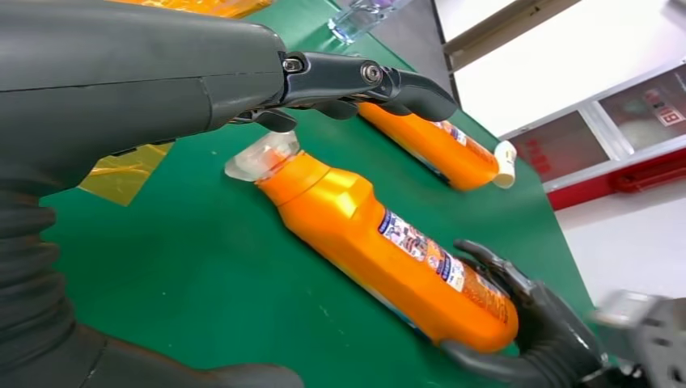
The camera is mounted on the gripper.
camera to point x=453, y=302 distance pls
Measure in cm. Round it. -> 24 centimeters
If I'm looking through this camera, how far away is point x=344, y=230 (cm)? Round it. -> 23 centimeters
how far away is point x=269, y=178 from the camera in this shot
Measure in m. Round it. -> 0.23 meters
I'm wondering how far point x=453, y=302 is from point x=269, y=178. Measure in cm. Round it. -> 15 centimeters
